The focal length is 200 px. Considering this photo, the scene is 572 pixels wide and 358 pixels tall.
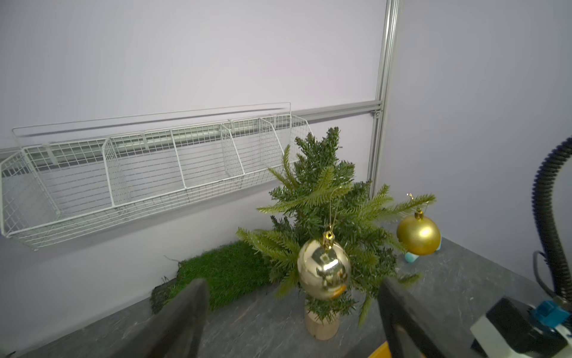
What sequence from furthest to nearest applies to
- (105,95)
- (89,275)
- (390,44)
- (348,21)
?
(390,44) → (348,21) → (89,275) → (105,95)

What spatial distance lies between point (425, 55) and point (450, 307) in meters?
0.702

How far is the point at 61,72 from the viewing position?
363 millimetres

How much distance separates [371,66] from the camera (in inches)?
29.70

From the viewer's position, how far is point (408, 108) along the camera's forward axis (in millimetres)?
749

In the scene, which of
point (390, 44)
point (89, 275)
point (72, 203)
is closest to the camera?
point (72, 203)

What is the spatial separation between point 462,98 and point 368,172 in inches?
16.36

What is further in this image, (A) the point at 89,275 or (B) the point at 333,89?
(B) the point at 333,89

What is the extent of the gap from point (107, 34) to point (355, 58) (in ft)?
2.214

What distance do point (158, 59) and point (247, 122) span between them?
0.750 feet

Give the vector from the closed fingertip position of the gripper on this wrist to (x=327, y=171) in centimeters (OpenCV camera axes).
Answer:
(4.2, -5.5, 11.9)

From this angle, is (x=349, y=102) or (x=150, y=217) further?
(x=349, y=102)

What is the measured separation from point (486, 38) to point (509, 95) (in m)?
0.158

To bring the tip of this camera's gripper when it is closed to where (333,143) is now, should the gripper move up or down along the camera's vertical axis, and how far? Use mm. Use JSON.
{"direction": "up", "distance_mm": 95}

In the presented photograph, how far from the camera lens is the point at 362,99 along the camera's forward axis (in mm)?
784

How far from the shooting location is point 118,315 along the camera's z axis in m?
0.483

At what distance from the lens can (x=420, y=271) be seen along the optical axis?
0.560 metres

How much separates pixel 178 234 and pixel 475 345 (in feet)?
2.018

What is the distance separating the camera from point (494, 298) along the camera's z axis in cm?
48.4

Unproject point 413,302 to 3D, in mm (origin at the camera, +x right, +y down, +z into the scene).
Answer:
(47, 45, 76)

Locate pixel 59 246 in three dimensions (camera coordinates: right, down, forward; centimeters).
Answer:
(-50.4, 14.5, 43.9)

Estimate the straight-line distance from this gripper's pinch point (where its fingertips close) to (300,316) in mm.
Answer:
449

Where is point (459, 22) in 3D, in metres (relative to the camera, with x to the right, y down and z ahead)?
(0.497, -0.420, 0.582)

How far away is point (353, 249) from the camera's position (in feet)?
0.979

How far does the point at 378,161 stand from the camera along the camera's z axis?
0.892 m

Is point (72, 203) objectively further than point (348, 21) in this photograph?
No

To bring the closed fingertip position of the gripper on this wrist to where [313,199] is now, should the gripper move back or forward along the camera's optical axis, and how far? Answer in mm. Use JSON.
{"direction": "forward", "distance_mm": 151}
